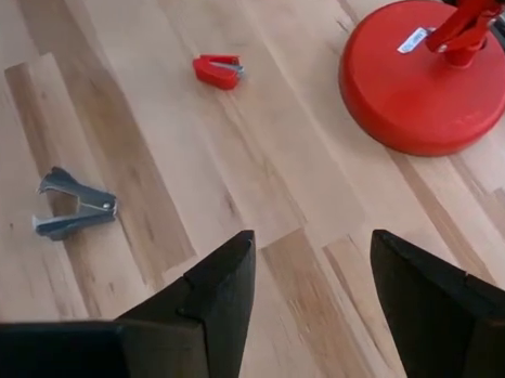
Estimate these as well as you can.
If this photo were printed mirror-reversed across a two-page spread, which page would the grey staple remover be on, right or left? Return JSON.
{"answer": "right"}
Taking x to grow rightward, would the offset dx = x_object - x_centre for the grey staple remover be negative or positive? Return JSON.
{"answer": "negative"}
